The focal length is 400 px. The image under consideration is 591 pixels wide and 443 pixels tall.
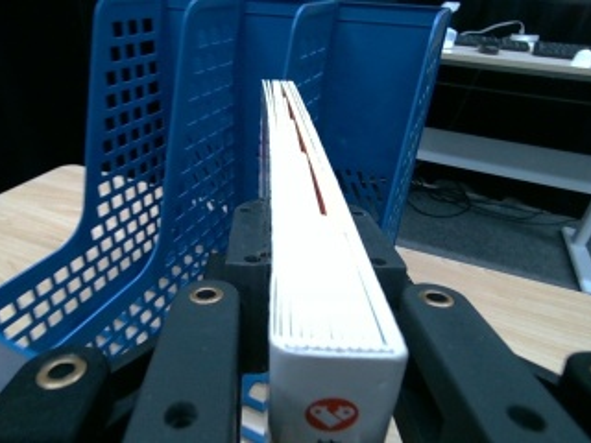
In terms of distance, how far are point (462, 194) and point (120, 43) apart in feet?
6.214

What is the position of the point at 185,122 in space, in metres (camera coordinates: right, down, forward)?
(-0.085, -0.076, 0.305)

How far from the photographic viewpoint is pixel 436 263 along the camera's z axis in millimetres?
493

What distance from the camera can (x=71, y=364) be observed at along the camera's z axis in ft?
0.192

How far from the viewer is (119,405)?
63 mm

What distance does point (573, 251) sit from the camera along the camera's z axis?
157.4cm

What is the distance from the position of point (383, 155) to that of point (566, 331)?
25.6 centimetres

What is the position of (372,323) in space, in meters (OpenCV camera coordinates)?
(0.012, 0.016, 0.063)

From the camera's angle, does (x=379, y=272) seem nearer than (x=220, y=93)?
Yes

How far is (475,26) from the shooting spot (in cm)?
156.5

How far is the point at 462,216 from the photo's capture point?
1.839m

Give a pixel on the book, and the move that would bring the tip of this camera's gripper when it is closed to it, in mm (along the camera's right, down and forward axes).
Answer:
(309, 250), offset (2, -1, -33)

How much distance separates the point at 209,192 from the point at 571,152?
1.680 meters

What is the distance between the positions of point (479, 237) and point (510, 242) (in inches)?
4.64

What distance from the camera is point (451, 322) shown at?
69 mm

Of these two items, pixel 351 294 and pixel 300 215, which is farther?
pixel 300 215

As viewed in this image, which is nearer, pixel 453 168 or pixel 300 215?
pixel 300 215

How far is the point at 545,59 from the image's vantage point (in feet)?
3.938
